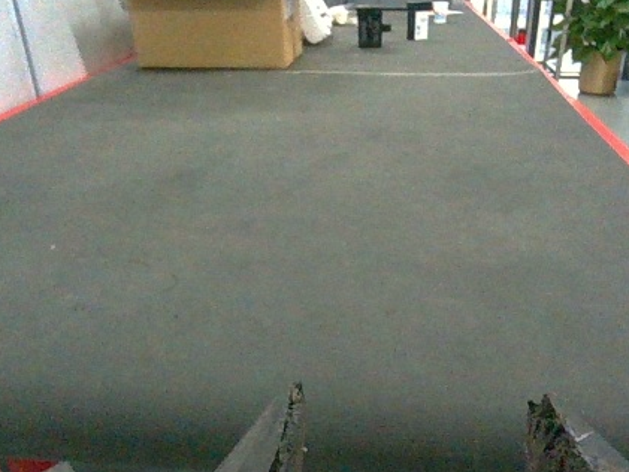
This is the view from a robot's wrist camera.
Pixel (422, 171) appears at a camera distance of 963 mm.
In camera coordinates, pixel (208, 277) has a depth of 676 mm.
Of pixel (14, 38) and pixel (114, 439), the one with the larger depth is pixel (14, 38).
By my estimate, pixel (575, 387) is 487 mm from the camera.
From the lens, pixel (575, 384) is about 490 mm away.
